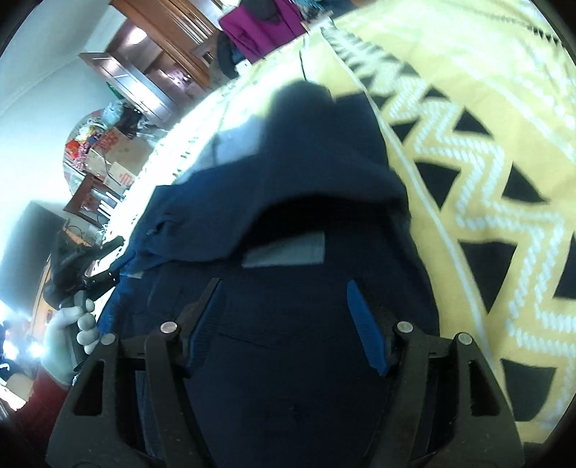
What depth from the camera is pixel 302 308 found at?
0.466 ft

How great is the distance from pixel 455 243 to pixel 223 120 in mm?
580

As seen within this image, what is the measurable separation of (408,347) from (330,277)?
0.08 metres

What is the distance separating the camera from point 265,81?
538mm

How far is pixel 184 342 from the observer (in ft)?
0.22

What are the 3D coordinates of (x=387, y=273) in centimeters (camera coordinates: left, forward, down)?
(-5.8, 12.0, 2.3)

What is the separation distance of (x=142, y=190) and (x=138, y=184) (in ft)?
0.83

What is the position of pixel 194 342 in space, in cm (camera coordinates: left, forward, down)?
(3.3, 6.8, 3.9)

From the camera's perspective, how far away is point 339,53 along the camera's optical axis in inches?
14.28

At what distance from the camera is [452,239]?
0.11m

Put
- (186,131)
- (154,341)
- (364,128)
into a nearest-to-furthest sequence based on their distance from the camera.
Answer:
1. (154,341)
2. (364,128)
3. (186,131)

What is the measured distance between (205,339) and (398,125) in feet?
0.72

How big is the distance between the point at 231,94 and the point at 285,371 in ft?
2.89

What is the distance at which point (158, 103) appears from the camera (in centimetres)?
206.2

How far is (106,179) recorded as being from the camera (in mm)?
1478

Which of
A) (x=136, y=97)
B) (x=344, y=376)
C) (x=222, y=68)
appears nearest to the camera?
(x=344, y=376)

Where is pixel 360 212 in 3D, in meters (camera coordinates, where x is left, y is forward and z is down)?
(-0.051, 0.151, -0.015)

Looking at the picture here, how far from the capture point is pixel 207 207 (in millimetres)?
266

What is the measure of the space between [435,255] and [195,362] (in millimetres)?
130

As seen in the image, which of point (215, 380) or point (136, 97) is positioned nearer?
point (215, 380)

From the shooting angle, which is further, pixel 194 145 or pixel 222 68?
pixel 222 68

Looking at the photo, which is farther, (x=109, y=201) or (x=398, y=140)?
(x=109, y=201)

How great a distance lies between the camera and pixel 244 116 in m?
0.44
